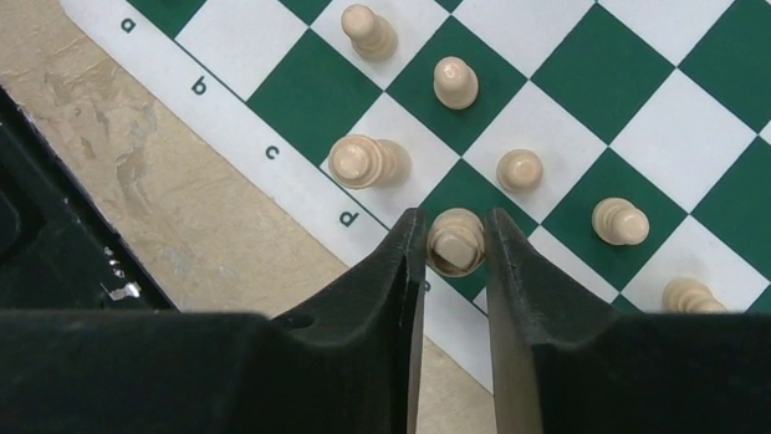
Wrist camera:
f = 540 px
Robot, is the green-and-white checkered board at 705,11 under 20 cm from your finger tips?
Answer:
Yep.
